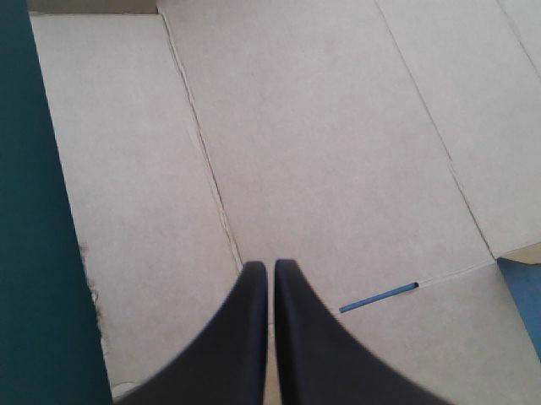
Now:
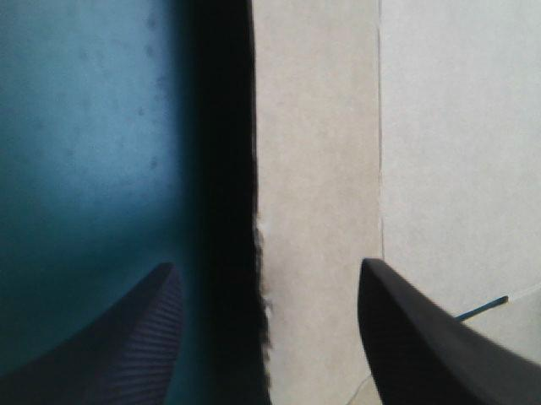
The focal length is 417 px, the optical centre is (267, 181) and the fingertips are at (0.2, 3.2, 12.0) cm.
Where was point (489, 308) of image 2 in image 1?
[390, 296]
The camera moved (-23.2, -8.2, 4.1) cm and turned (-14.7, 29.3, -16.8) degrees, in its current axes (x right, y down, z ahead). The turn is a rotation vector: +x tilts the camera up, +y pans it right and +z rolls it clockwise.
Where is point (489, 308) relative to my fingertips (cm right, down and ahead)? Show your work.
Same point in image 1: (390, 296)
Lens distortion: small
Without the rotation = (390, 296) rotated by (14.7, -29.3, 16.8) degrees = (151, 183)
Disparity in x = 151 - 489 = -338 px
Pixels from centre = 151 - 267 = -116 px
Depth = (focal length × move right - pixels from centre × move ahead) / disparity = (417 × (-23.2) - (-116) × 4.1) / (-338) = (-9674.4 - (-475.6)) / (-338) = -9198.8 / (-338) = 27.2 cm
Right of the camera ≈ 14.3 cm
Down from the camera ≈ 8.2 cm
Offset = (right, down, depth) - fingertips = (14.3, 8.2, 27.2) - (0.2, 3.2, 12.0) = (14.1, 5.0, 15.2) cm
If I closed now, would that point be between the fingertips? no
